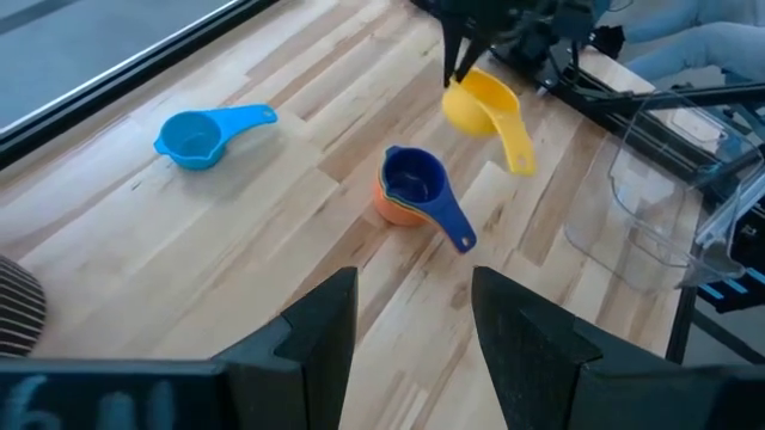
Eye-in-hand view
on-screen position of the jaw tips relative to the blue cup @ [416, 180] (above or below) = below
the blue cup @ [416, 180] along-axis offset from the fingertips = 0.369 m
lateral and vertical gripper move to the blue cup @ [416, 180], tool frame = 0.027 m right, then 0.064 m down
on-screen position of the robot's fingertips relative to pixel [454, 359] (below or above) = above
